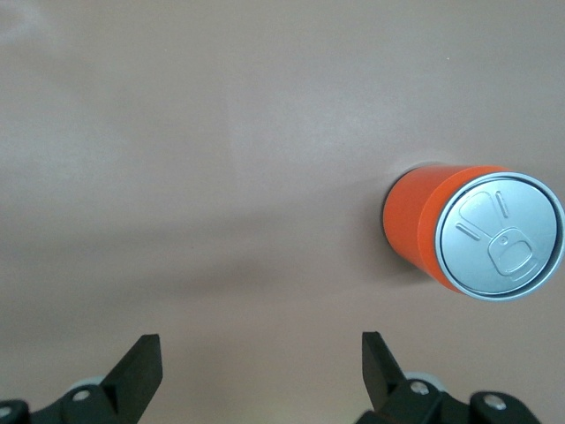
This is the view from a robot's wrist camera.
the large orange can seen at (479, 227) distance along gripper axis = 10 in
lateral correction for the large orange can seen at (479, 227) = right by 10 in
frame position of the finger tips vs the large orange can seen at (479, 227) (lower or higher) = lower
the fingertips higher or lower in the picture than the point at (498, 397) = higher
